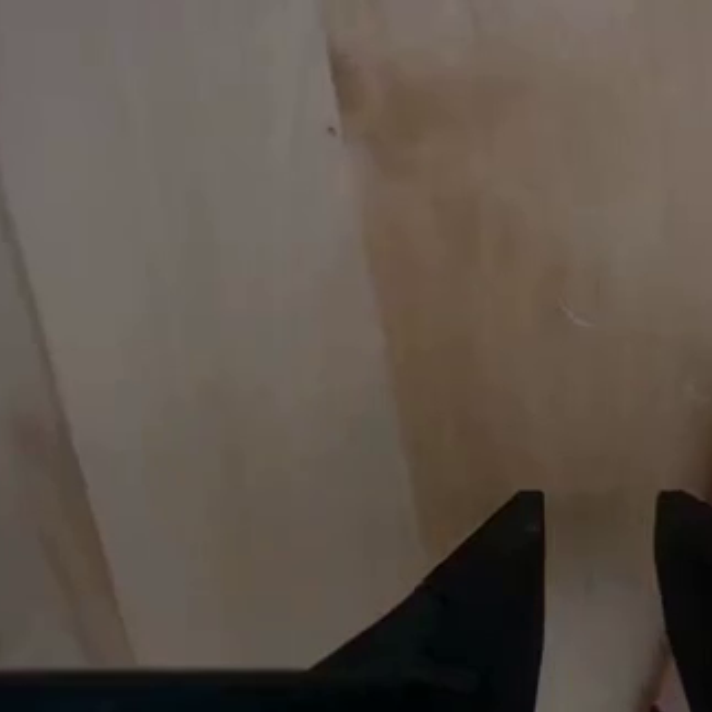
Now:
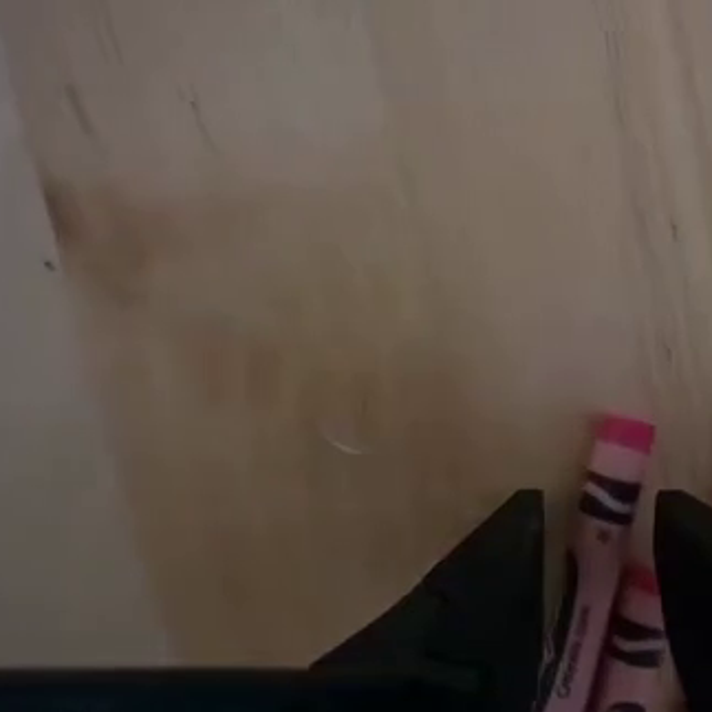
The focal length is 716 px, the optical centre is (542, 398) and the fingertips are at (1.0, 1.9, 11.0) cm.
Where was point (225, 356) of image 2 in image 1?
[475, 232]
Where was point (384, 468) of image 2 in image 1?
[605, 339]
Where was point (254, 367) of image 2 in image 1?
[499, 245]
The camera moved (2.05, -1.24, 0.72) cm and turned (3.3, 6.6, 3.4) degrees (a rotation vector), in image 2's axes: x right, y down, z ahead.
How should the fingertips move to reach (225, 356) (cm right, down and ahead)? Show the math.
Match in image 1: (475, 232)
Lens distortion: small
Corrected for the turn = (475, 232) rotated by (-3.3, -6.6, -3.4) degrees = (383, 279)
Parallax in x = 383 - 225 = 158 px
Pixels from centre = 383 - 542 = -159 px
Depth = (focal length * move right - pixels from centre * move ahead) / parallax = (716 * 2.05 - (-159) * 0.72) / 158 = (1467.8 - (-114.48)) / 158 = 1582.28 / 158 = 10.0 cm
Right of the camera = (x - centre x) * depth / focal length = (225 - 542) * 10.0 / 716 = -4.4 cm
Down from the camera = (y - centre y) * depth / focal length = (356 - 398) * 10.0 / 716 = -0.6 cm
Offset = (right, down, depth) - fingertips = (-4.4, -0.6, 10.0) - (1.0, 1.9, 11.0) = (-5.4, -2.5, -1.0) cm
Is that point where the fingertips would close? no
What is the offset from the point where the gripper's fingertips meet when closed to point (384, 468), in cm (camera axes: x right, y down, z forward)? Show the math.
Match in image 1: (605, 339)
Lens distortion: small
Corrected for the turn = (605, 339) rotated by (-3.3, -6.6, -3.4) degrees = (520, 379)
Parallax in x = 520 - 384 = 136 px
Pixels from centre = 520 - 542 = -22 px
Depth = (focal length * move right - pixels from centre * move ahead) / parallax = (716 * 2.05 - (-22) * 0.72) / 136 = (1467.8 - (-15.84)) / 136 = 1483.64 / 136 = 10.9 cm
Right of the camera = (x - centre x) * depth / focal length = (384 - 542) * 10.9 / 716 = -2.4 cm
Down from the camera = (y - centre y) * depth / focal length = (468 - 398) * 10.9 / 716 = 1.1 cm
Offset = (right, down, depth) - fingertips = (-2.4, 1.1, 10.9) - (1.0, 1.9, 11.0) = (-3.4, -0.8, -0.1) cm
Is that point where the fingertips would close? maybe
